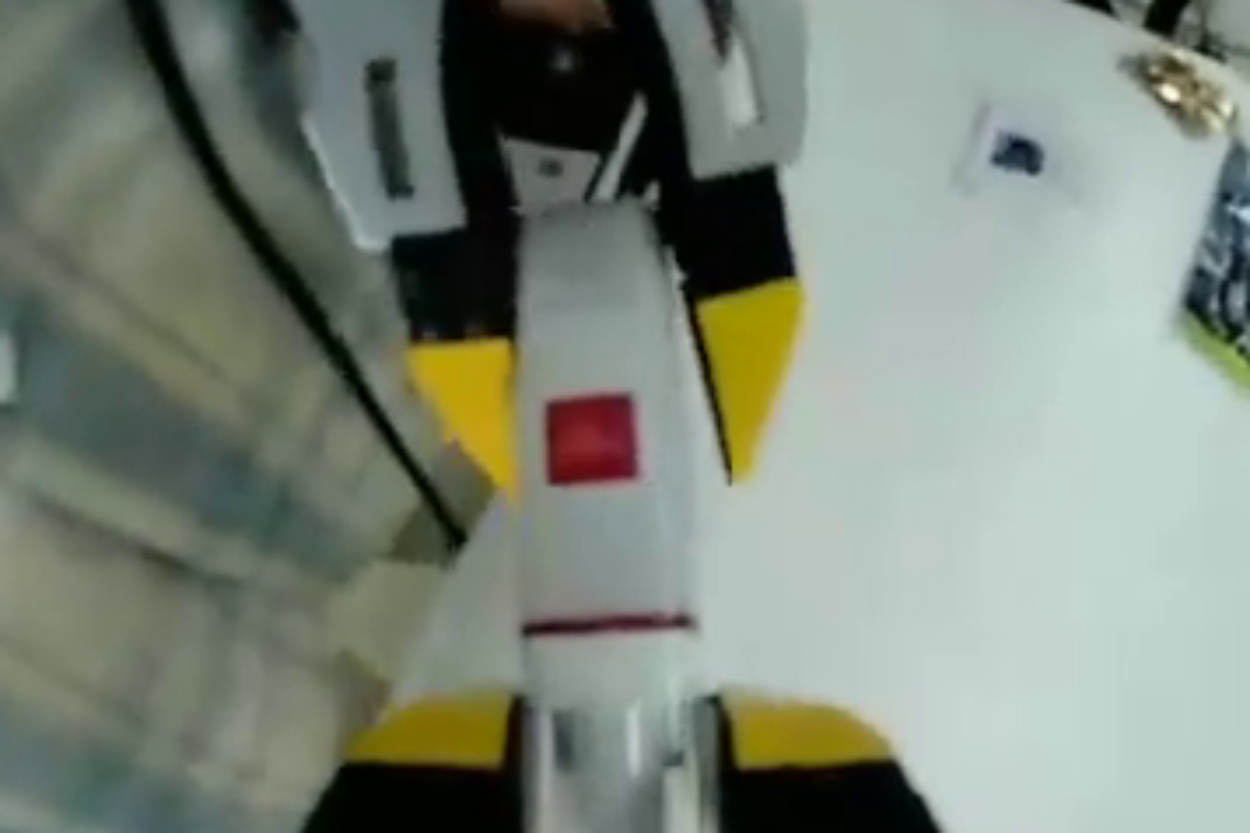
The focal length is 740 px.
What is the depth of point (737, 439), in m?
0.149
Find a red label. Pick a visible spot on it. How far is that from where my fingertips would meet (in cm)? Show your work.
Where the fingertips would meet: pixel (682, 668), depth ≈ 12.8 cm
Red label: pixel (593, 428), depth ≈ 11.9 cm
Ahead = object depth − fingertip depth = 11.9 − 12.8 = -0.9 cm
Right of the fingertips ≈ -1.6 cm
Down from the fingertips ≈ -4.6 cm
Distance = √(ahead² + right² + down²) = √((-0.9)² + (-1.6)² + (-4.6)²) = 5.0 cm
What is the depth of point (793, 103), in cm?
11.9
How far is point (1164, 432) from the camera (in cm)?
21.1
